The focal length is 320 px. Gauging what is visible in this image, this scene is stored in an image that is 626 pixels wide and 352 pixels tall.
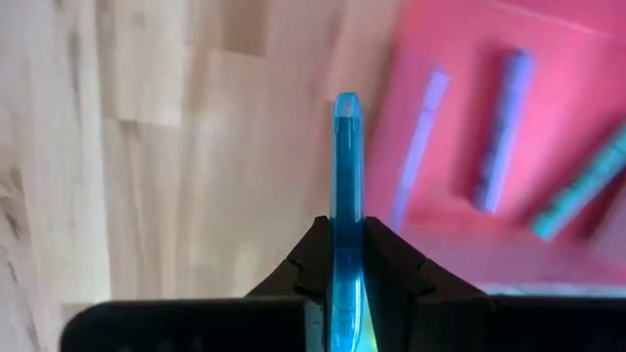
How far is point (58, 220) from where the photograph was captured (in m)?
0.207

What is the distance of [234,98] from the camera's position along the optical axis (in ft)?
0.649

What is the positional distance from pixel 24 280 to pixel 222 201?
14.8cm

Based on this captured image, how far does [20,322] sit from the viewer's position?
0.768 feet

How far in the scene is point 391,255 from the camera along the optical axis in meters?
0.075

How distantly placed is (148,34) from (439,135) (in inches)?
8.01

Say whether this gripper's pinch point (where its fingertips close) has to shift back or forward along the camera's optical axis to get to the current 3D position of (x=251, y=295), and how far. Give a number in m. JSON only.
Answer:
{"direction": "back", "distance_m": 0.047}

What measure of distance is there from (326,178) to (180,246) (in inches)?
4.74

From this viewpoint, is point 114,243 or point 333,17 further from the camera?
point 114,243

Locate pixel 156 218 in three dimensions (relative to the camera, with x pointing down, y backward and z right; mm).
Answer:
(30, -222, -114)

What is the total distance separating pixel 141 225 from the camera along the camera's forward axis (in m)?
0.221

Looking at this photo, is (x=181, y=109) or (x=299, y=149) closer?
(x=181, y=109)

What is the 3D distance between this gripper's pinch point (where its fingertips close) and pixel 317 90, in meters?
0.123

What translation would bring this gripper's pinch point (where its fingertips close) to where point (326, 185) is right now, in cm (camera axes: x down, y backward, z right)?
(-1.1, -13.1, -0.5)

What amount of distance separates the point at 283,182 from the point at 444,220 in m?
0.149

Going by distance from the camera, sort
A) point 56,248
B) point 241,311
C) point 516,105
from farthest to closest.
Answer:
1. point 516,105
2. point 56,248
3. point 241,311

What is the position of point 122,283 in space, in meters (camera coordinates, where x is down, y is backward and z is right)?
(0.082, -0.239, -0.150)

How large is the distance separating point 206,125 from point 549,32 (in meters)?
0.245

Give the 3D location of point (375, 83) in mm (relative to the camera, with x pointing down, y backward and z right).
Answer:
(-62, -213, 38)

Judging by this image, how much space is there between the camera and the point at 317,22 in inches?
7.44

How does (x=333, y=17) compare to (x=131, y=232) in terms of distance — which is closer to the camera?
(x=333, y=17)

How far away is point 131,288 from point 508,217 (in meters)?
0.329

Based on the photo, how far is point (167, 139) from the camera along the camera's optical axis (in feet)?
0.655

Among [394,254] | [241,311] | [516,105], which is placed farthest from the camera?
[516,105]

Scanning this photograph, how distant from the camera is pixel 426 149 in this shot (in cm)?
24.4

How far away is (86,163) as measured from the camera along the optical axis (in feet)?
0.641

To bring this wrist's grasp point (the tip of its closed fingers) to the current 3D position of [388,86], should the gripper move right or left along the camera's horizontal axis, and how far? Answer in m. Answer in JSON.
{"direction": "right", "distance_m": 0.037}
